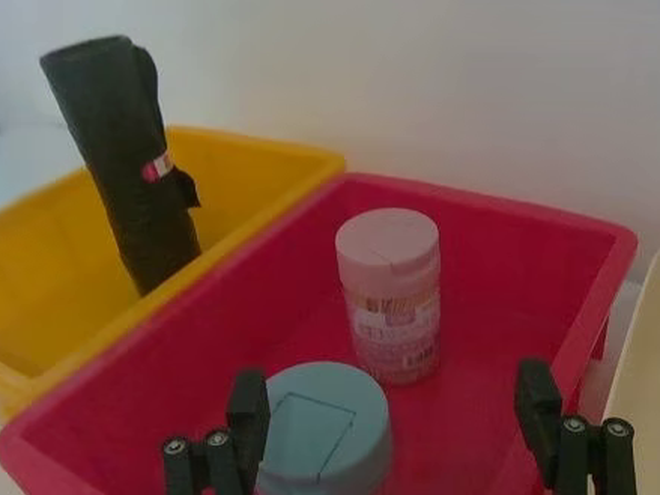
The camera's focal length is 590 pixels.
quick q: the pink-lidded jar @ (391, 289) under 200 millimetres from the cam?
no
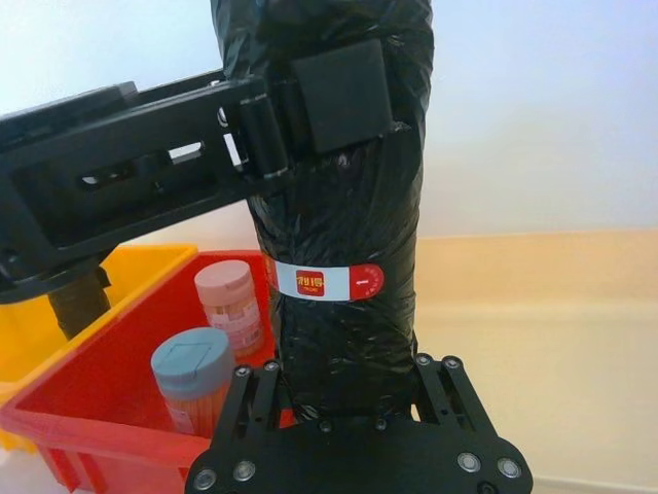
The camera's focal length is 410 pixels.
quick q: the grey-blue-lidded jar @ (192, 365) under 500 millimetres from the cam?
yes
